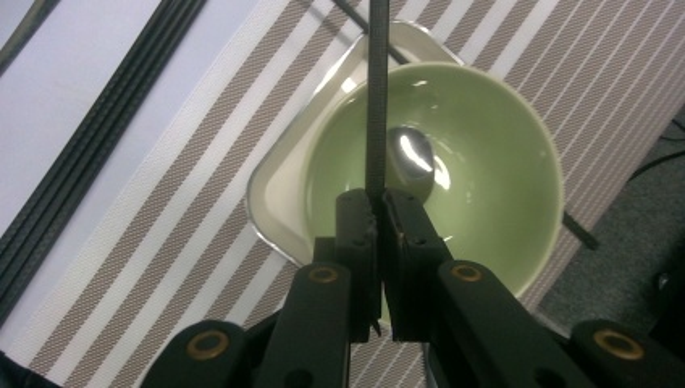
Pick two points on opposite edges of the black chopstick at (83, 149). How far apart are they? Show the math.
Physical size ≈ 2.2 cm
Edges: (69, 140), (103, 162)
Size in pixels = √((103 - 69)² + (162 - 140)²) = 40 px
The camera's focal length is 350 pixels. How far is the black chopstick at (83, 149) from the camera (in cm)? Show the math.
Depth = focal length × physical size / size in pixels = 350 × 2.2 / 40 = 19.3 cm
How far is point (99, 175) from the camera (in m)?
0.206
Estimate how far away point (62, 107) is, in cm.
20.2
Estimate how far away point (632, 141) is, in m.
0.255
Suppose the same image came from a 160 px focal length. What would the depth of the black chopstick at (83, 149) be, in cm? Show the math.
Depth = focal length × physical size / size in pixels = 160 × 2.2 / 40 = 8.8 cm
